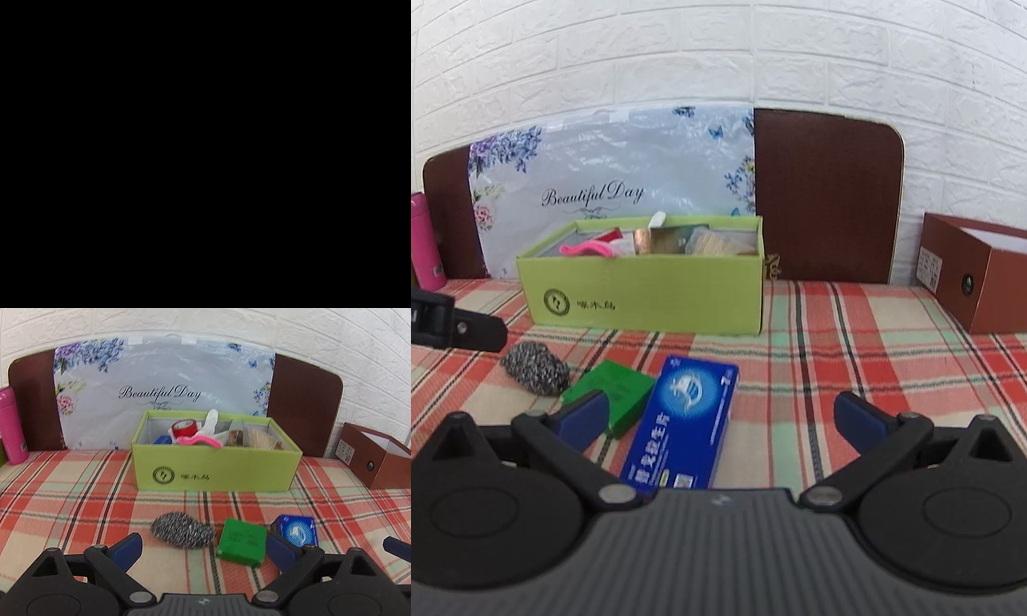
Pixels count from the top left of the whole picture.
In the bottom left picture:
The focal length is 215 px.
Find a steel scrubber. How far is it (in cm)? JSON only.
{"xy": [182, 533], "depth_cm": 25.3}
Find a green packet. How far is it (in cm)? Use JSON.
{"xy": [242, 541], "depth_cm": 26.7}
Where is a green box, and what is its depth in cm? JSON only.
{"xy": [216, 467], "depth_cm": 34.0}
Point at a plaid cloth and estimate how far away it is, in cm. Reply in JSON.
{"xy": [62, 489], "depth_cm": 33.2}
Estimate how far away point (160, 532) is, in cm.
25.6
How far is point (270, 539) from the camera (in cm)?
12.9
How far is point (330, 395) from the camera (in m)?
0.447
